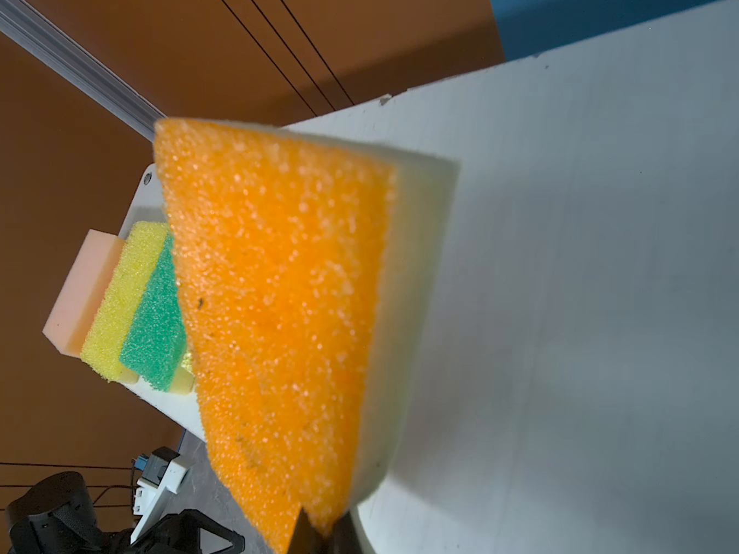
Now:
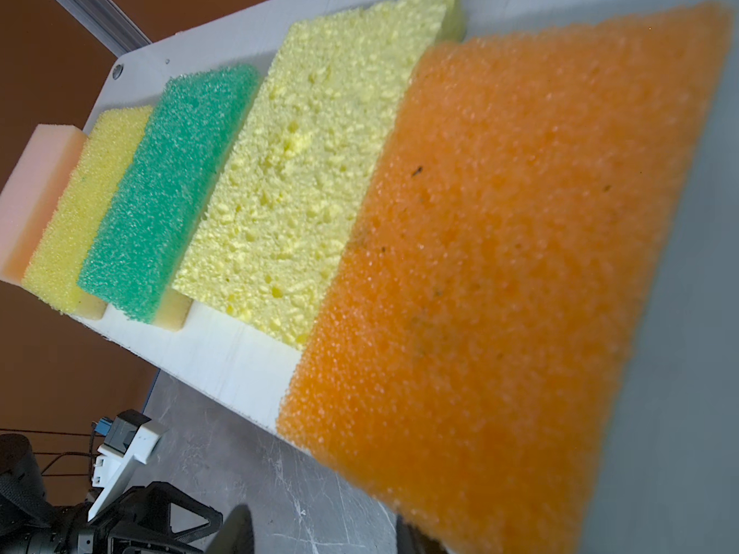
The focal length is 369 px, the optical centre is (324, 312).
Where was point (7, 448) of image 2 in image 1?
[67, 484]
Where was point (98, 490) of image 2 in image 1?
[138, 518]
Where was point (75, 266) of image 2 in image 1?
[117, 346]
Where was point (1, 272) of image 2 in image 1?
[66, 348]
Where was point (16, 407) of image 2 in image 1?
[70, 446]
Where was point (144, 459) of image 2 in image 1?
[175, 490]
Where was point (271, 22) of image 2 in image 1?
hidden
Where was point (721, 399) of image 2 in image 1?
[470, 447]
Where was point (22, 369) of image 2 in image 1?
[75, 412]
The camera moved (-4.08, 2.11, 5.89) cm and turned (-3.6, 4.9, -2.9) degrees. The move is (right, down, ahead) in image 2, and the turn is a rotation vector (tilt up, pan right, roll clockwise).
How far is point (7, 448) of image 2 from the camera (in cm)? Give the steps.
Same point in image 1: (67, 484)
Lens distortion: small, but non-square pixels can throw off triangulation
Estimated depth ≈ 32.3 cm
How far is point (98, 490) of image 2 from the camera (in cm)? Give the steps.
Same point in image 1: (138, 518)
Lens distortion: small, but non-square pixels can throw off triangulation
Estimated depth ≈ 36.4 cm
